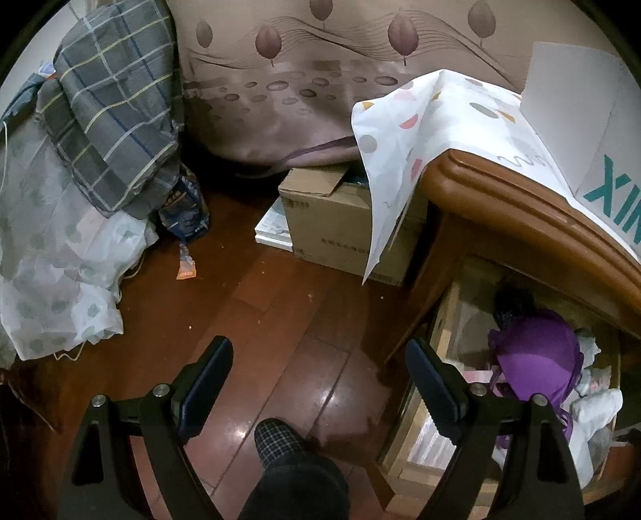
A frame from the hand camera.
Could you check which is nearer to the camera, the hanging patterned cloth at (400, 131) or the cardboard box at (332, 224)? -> the hanging patterned cloth
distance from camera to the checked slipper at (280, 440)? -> 38.1 cm
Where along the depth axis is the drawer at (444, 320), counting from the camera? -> 22.0 cm
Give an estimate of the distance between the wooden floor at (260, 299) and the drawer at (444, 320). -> 49.9 cm
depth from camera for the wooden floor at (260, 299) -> 63.4 cm
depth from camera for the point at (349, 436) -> 43.6 cm
